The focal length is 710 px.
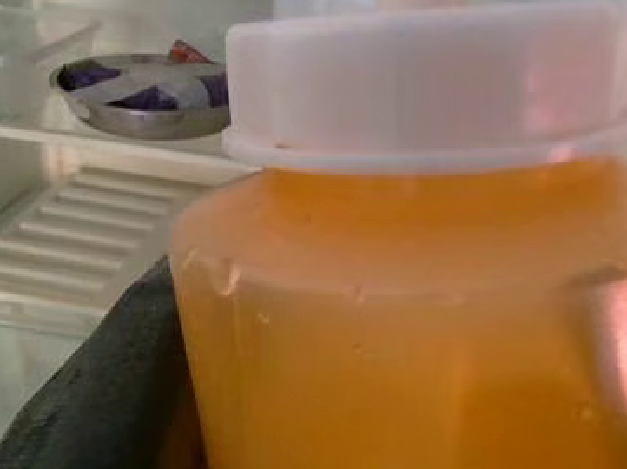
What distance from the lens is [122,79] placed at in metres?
0.535

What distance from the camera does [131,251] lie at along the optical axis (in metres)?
0.658

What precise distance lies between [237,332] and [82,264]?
60.7 cm

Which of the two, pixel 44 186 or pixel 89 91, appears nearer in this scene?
pixel 89 91

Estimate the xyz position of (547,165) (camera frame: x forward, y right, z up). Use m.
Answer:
(0.060, 0.021, 0.006)

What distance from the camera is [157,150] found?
497mm

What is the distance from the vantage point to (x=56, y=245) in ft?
2.168

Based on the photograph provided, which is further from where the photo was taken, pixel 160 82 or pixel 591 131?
pixel 160 82

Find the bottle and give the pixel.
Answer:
[447, 388]

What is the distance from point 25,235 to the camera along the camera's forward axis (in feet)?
2.207

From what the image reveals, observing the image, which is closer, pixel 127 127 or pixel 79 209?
pixel 127 127

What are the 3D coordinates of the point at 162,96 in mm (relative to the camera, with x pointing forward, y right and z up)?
(514, -108, 100)

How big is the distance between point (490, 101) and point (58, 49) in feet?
1.855

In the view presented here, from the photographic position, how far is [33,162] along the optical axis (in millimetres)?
763

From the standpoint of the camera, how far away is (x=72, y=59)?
1.863ft

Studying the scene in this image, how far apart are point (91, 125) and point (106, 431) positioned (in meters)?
0.481

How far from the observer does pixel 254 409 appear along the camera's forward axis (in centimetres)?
6.3

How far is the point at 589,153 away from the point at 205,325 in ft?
0.125
